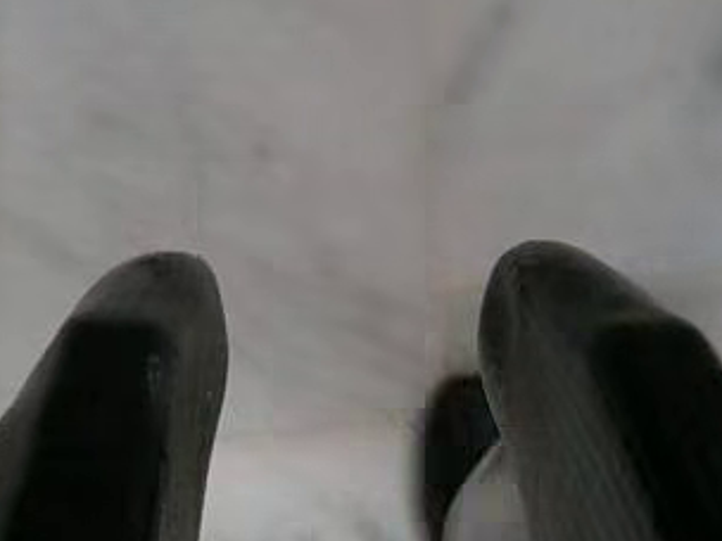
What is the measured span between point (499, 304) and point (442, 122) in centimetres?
59.6

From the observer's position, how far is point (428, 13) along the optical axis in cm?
68.9

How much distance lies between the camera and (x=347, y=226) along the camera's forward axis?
686 mm

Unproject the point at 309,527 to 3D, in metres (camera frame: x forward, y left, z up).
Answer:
(0.679, 0.037, -0.179)

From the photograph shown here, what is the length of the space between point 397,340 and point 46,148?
0.29m

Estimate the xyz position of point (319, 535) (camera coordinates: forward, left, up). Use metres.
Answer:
(0.678, 0.030, -0.183)

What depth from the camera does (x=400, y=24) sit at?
0.69m

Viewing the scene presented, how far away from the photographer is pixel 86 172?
69.5 cm

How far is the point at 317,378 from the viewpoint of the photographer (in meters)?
0.68

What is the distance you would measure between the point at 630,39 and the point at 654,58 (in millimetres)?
21

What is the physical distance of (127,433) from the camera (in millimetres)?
62

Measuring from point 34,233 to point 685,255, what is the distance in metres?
0.46

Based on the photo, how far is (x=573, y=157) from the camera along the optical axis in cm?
68.1

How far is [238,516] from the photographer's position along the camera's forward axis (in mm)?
681

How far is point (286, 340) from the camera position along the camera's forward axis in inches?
26.99

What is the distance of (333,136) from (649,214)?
0.23m

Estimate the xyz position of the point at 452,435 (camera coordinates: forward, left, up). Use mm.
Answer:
(676, -62, -113)

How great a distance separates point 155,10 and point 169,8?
11 mm
